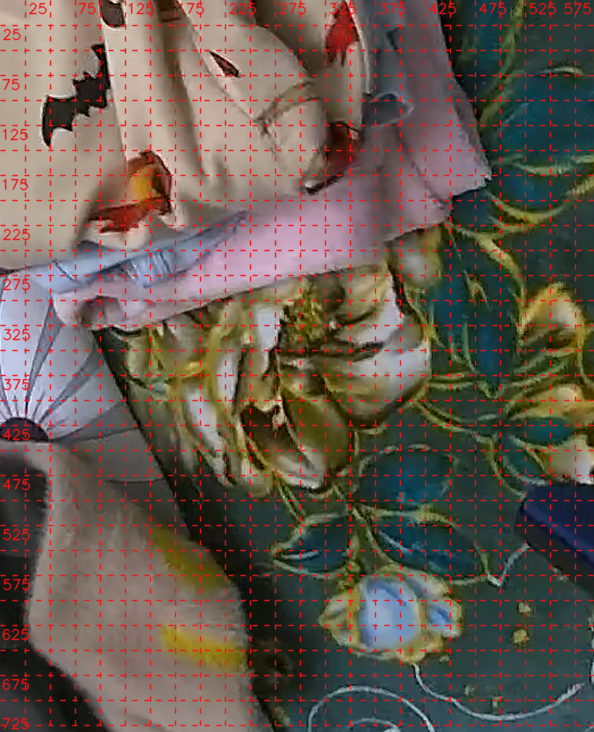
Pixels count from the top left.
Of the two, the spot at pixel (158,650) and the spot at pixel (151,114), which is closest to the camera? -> spot at pixel (151,114)
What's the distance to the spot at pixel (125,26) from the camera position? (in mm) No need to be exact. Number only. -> 208
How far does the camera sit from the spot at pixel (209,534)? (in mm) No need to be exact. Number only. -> 417
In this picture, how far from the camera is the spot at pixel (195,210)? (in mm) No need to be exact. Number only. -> 218
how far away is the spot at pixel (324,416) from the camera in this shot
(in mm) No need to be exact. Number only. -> 361
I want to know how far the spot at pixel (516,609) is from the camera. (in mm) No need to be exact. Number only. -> 344
